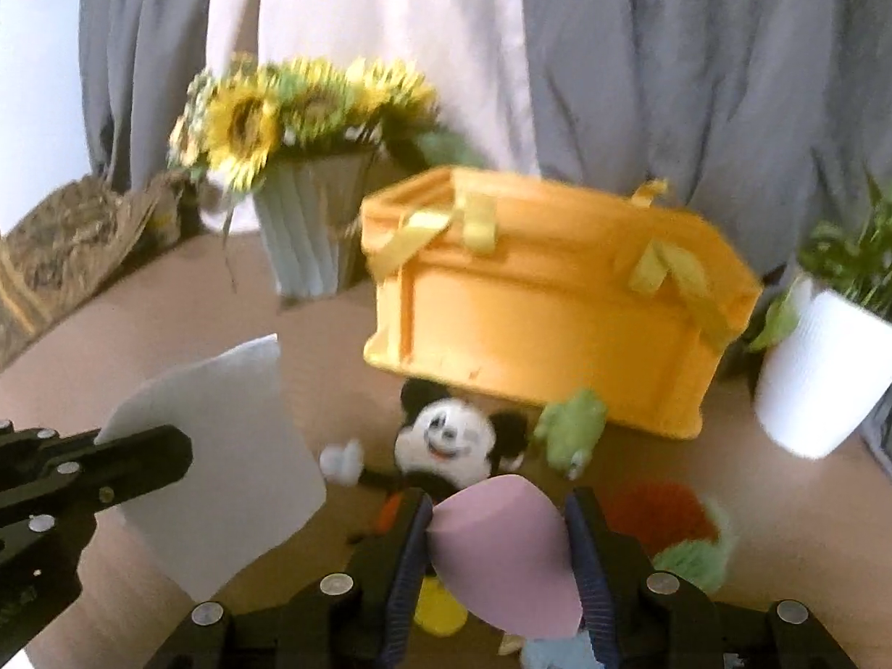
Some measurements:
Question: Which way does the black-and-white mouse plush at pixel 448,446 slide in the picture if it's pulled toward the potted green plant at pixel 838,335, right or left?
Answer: right

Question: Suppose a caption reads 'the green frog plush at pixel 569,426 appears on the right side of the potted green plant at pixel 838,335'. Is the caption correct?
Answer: no

